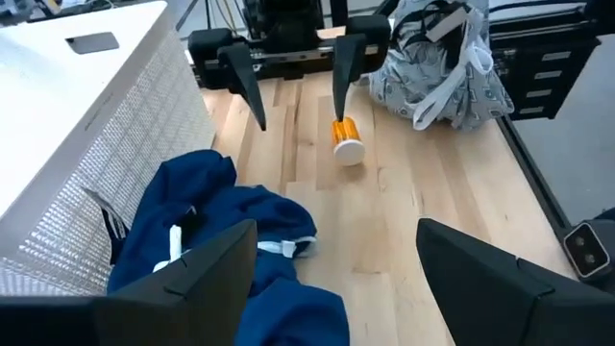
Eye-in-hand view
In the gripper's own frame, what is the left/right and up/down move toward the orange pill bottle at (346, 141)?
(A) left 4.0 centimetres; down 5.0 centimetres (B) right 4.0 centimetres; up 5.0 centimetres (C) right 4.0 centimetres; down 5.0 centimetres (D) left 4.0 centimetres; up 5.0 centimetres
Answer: C
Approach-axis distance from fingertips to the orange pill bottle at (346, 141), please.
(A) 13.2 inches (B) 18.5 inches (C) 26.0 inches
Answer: A
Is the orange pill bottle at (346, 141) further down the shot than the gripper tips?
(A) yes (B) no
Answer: B
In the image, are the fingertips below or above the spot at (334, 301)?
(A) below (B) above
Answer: B
